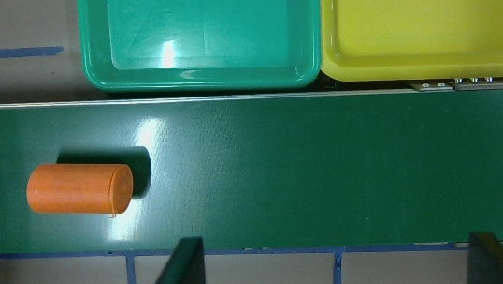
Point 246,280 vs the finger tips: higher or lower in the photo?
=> Point 246,280 is lower in the photo.
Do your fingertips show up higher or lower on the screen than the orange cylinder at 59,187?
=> The fingertips are lower in the photo.
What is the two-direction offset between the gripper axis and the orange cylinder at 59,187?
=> Shift 23.7 cm left and 6.2 cm down.
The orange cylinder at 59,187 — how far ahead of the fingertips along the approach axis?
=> Roughly 23.6 cm ahead of the tips.
